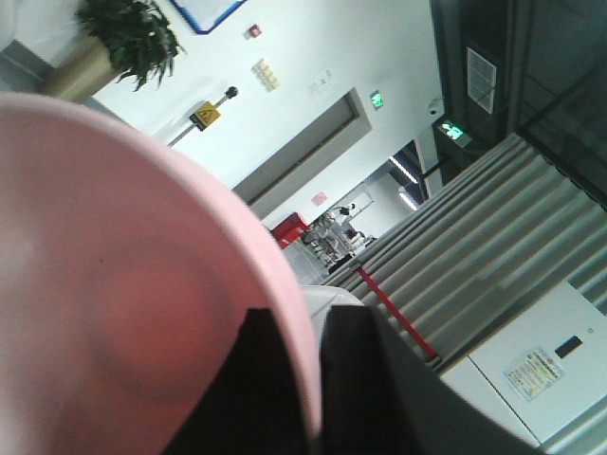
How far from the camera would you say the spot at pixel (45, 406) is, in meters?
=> 0.154 meters
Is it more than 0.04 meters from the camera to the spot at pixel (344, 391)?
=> Yes
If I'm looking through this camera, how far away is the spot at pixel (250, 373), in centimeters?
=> 9.1 centimeters
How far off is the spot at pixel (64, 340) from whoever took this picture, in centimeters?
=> 16.0 centimeters
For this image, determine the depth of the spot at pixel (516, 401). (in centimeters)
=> 264.1 centimeters
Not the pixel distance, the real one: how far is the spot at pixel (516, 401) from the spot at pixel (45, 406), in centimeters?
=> 296.7 centimeters
